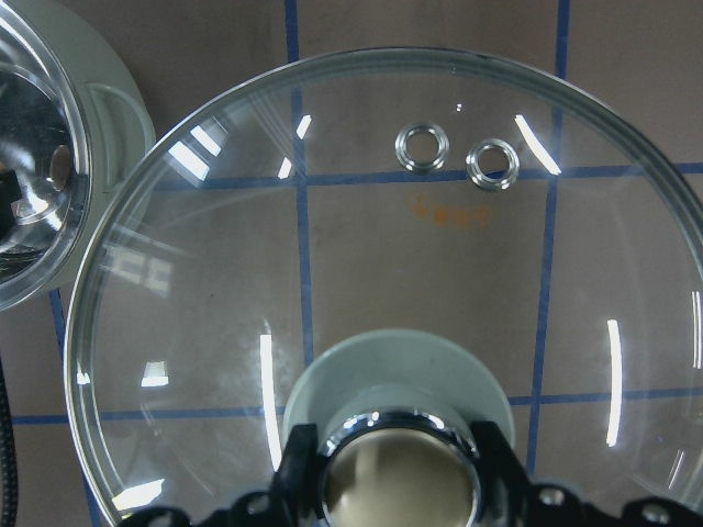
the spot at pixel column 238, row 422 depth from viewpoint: 25.6 cm
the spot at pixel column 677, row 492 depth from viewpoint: 23.4 cm
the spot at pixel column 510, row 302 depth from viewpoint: 49.8 cm
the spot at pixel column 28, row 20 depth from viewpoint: 31.5 cm
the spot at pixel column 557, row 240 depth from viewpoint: 46.8 cm
